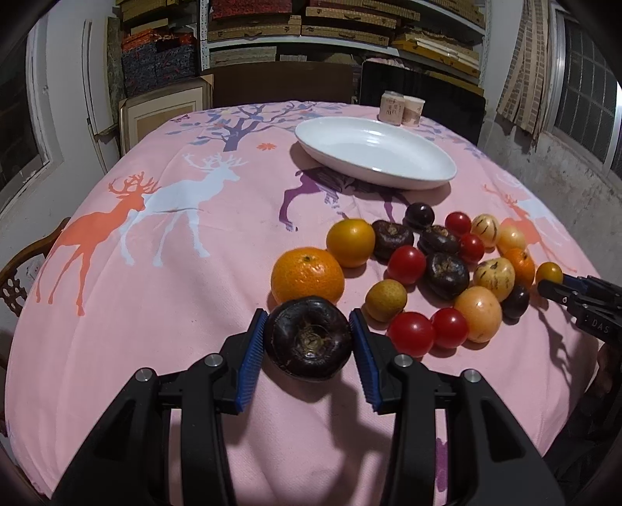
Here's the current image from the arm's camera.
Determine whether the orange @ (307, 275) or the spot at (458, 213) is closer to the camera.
orange @ (307, 275)
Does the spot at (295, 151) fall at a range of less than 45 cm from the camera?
yes
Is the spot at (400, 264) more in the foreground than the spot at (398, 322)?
no
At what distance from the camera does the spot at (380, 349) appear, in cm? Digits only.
8.3
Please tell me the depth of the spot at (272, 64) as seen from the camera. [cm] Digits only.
104.0
